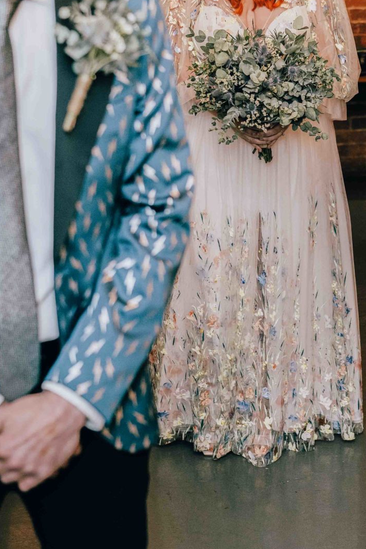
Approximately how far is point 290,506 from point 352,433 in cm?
56

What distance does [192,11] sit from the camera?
12.1 ft

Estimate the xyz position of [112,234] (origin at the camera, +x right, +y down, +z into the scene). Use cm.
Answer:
(-10, -6, 156)

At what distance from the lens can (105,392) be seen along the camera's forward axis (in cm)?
149

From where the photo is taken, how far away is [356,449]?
379 cm

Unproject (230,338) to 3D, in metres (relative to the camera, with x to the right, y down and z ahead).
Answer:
(0.16, 0.21, 3.73)

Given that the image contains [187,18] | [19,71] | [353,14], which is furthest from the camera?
[353,14]

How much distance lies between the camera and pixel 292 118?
11.3 ft

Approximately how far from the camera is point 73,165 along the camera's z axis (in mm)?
1467

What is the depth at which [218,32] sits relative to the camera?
3.46m

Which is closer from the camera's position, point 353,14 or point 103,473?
point 103,473

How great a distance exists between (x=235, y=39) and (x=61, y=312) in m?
2.14

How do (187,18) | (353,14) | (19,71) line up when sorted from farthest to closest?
(353,14) → (187,18) → (19,71)

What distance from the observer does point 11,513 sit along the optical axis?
345 centimetres

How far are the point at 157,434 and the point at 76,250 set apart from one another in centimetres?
31

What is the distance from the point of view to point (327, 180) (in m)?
3.76

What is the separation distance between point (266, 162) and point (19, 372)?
2291mm

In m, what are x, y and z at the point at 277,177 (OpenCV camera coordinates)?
(0.32, -0.33, 3.70)

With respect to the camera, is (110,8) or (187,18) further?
(187,18)

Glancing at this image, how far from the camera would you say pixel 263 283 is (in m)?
3.74

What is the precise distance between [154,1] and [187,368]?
2.37 meters

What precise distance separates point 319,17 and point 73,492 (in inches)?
98.6
